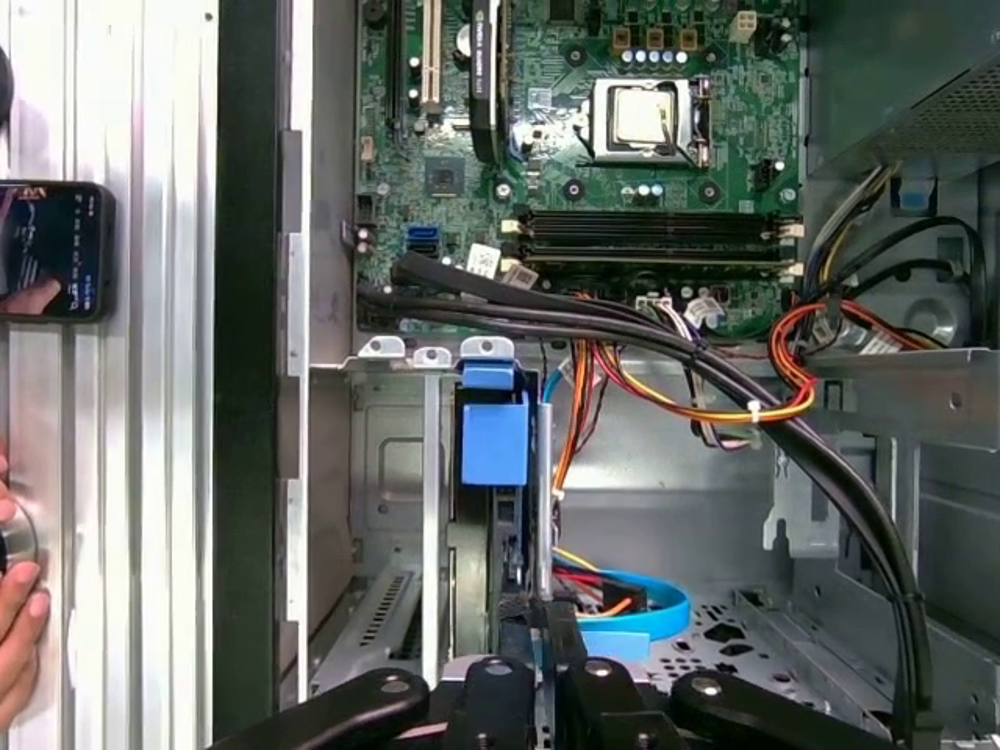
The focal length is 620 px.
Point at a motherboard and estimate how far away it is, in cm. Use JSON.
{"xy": [591, 147], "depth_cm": 33.6}
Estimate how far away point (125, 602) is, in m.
0.361
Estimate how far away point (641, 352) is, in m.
0.354
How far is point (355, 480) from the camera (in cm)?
35.2
